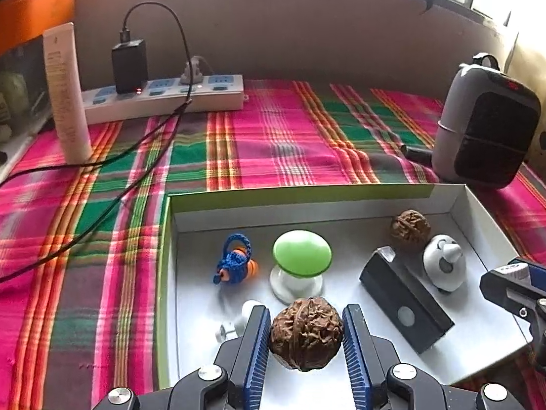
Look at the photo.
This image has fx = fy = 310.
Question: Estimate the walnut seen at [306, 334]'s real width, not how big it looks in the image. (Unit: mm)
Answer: Roughly 28 millimetres.

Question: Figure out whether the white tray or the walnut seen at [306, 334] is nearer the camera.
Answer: The walnut, I think.

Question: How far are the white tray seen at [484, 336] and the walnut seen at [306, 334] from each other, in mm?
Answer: About 151 millimetres.

